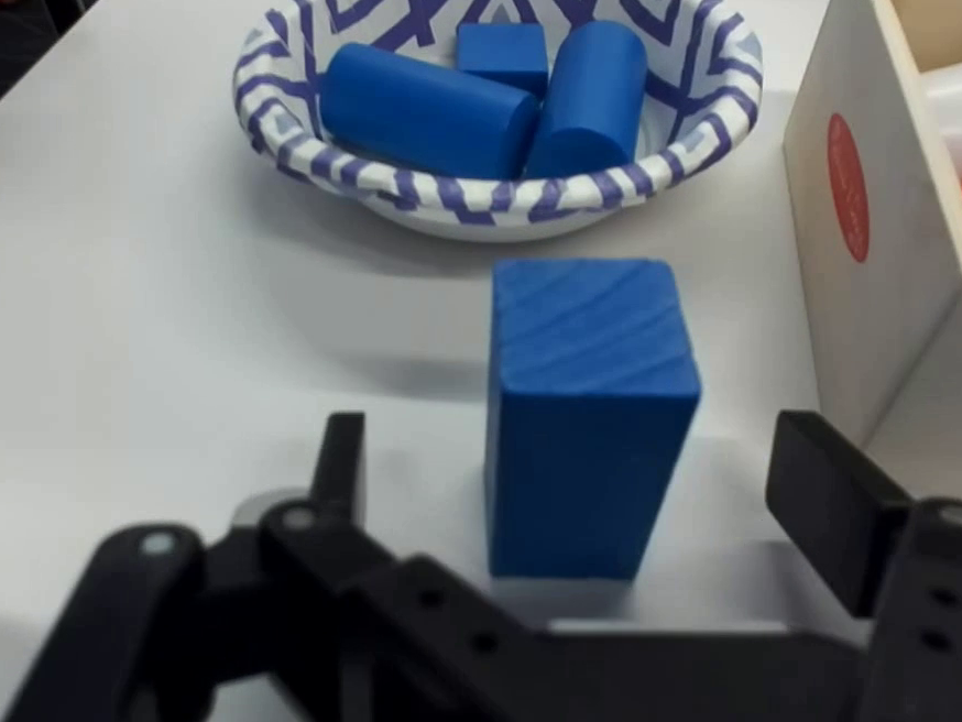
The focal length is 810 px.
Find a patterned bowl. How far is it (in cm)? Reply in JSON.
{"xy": [466, 194], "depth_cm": 19.0}
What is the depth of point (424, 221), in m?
0.206
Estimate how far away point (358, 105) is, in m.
0.245
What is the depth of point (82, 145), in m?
0.275
